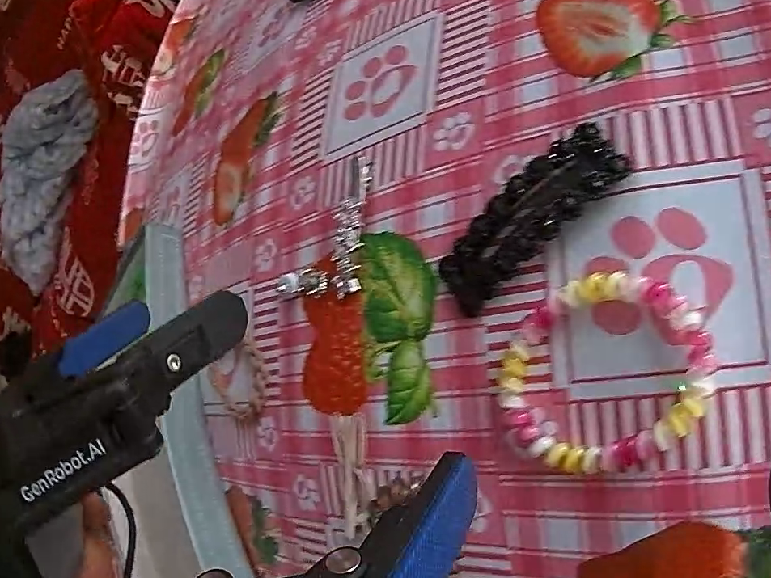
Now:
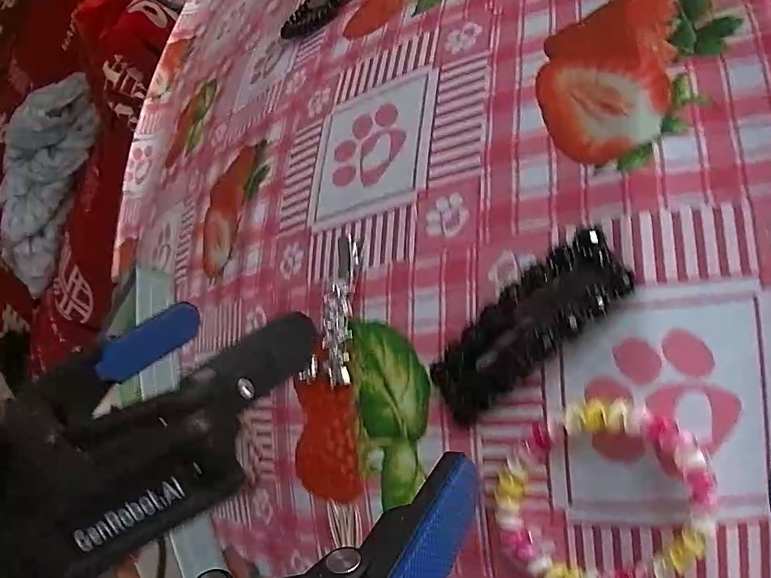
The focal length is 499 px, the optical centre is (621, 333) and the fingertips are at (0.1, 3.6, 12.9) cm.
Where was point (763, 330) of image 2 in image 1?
[749, 204]
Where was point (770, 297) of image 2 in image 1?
[754, 176]
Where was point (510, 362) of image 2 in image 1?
[514, 247]
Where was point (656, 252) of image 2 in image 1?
[648, 143]
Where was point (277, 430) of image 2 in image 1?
[284, 353]
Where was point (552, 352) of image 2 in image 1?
[553, 236]
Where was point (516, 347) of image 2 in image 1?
[519, 232]
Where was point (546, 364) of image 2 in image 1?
[547, 246]
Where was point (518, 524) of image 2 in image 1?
[521, 404]
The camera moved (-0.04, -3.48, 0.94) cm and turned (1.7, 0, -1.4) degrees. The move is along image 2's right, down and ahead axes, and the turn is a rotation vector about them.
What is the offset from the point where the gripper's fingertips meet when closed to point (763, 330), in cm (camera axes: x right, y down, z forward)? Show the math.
Match in image 1: (749, 204)
Lens distortion: small
Without the rotation = (749, 204) rotated by (-1.7, 0, 1.4) degrees = (751, 223)
Shift in y = 223 − 330 = -107 px
Pixels from centre = 223 − 333 = -110 px
Depth = (focal length × move down − pixels from centre × move ahead) ÷ shift = (499 × (-3.48) − (-110) × 0.94) ÷ (-107) = (-1736.52 − (-103.4)) ÷ (-107) = -1633.12 ÷ (-107) = 15.3 cm
Right of the camera = (x − centre x) × depth ÷ focal length = (763 − 621) × 15.3 ÷ 499 = 4.4 cm
Down from the camera = (y − centre y) × depth ÷ focal length = (330 − 333) × 15.3 ÷ 499 = -0.1 cm
Offset = (right, down, depth) − fingertips = (4.4, -0.1, 15.3) − (0.1, 3.6, 12.9) = (4.3, -3.7, 2.4) cm
Between the fingers? no
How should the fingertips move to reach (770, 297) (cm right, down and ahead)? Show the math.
Match in image 1: (754, 176)
Lens distortion: too large to triangulate
Depth ≈ 14.5 cm
Right of the camera ≈ 4.5 cm
Down from the camera ≈ -1.1 cm
Offset = (right, down, depth) − fingertips = (4.5, -1.1, 14.5) − (0.1, 3.6, 12.9) = (4.4, -4.7, 1.6) cm
Between the fingers? no
